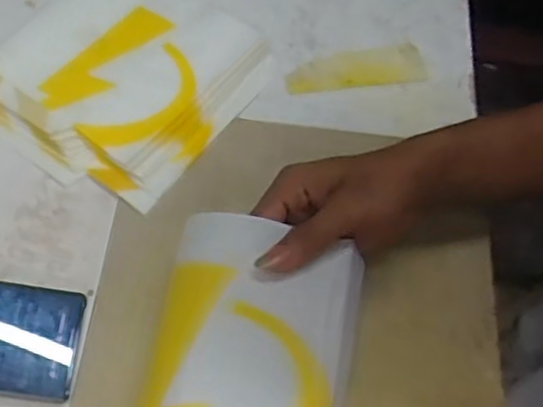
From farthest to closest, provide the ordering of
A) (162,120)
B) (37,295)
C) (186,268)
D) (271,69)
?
(271,69)
(162,120)
(37,295)
(186,268)

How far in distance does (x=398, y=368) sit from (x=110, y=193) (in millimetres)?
245

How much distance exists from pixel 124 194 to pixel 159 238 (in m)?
0.05

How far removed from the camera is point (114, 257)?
47.2cm

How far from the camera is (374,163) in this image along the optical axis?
1.363 feet

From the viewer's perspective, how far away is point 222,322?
0.38 m

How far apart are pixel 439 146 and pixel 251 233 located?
5.35 inches

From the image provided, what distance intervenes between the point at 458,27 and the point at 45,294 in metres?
0.43

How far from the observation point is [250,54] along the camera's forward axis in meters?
0.56

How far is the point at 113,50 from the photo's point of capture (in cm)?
54.3

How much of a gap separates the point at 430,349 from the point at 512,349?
0.12 m

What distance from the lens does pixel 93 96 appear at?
51.6cm

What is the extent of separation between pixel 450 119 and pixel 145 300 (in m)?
0.30

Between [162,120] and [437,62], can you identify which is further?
[437,62]

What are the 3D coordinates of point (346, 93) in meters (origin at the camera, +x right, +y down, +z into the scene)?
(0.063, -0.094, 0.563)

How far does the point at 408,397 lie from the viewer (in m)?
0.45

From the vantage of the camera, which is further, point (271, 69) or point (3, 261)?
point (271, 69)

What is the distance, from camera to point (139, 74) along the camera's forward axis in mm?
530

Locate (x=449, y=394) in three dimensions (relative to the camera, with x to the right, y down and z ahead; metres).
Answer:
(0.116, 0.127, 0.454)

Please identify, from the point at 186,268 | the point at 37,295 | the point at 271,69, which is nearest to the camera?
the point at 186,268

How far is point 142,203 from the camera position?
0.49 meters

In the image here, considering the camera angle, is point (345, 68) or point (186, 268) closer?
point (186, 268)

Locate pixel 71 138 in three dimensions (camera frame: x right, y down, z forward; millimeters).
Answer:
(-159, -52, 497)
